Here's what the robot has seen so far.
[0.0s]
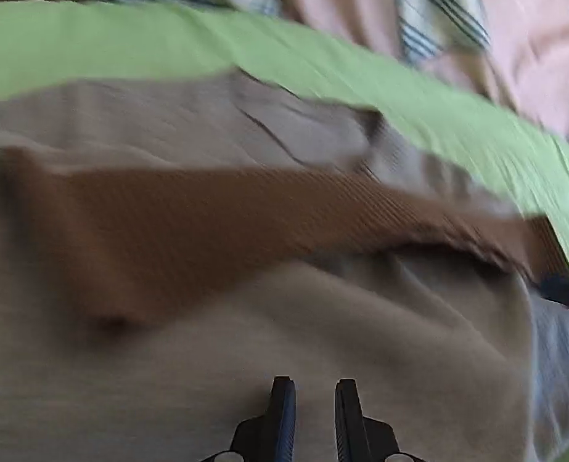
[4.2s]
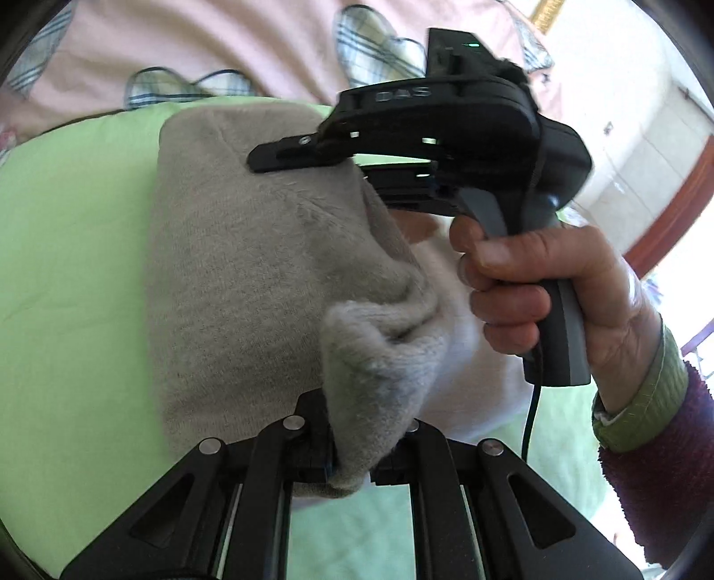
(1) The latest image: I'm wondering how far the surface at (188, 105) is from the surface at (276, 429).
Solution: Somewhere around 15 inches.
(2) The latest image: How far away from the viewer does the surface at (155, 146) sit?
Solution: About 8 inches from the camera.
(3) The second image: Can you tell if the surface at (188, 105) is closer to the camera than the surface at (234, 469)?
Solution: no
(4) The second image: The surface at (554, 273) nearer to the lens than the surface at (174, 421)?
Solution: yes
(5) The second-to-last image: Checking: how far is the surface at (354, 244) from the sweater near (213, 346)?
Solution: Roughly 3 inches.
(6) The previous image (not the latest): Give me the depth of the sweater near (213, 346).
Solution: The depth is 5 inches.
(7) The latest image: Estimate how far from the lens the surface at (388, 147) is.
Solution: Around 4 inches.
